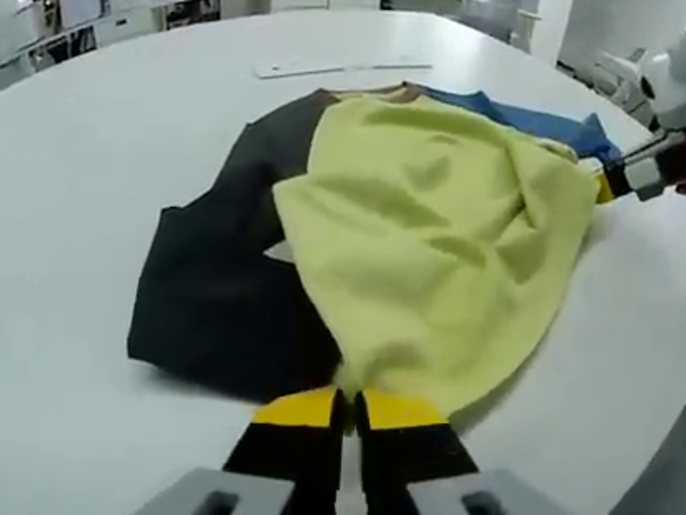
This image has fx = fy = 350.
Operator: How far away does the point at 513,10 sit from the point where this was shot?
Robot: Around 205.6 cm.
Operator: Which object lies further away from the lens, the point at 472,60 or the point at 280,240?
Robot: The point at 472,60.
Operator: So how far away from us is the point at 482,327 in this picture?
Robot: Around 17.7 cm.
